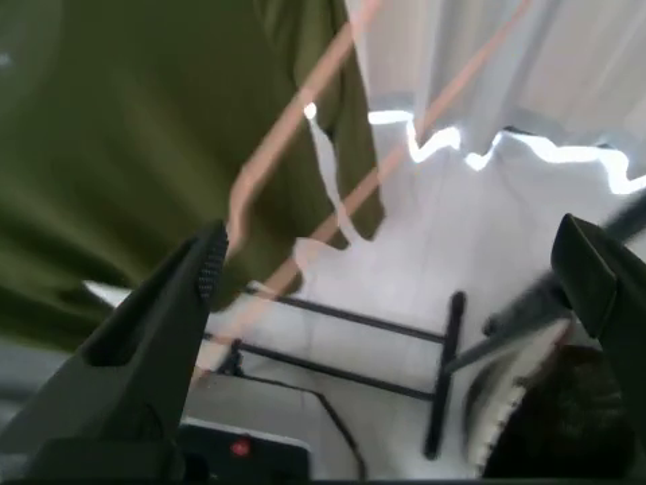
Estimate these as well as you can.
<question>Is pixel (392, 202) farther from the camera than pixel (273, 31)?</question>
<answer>Yes.</answer>
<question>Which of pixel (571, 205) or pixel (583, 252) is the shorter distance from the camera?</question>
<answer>Pixel (583, 252).</answer>
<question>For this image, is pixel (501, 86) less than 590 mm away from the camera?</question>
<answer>No.</answer>
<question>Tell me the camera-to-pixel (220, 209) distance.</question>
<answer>Approx. 497 mm.</answer>
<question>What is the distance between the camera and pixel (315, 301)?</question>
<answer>Approx. 1147 mm.</answer>
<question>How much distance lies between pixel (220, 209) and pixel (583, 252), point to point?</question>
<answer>Approx. 405 mm.</answer>
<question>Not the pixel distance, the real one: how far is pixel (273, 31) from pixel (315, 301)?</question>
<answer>Approx. 833 mm.</answer>
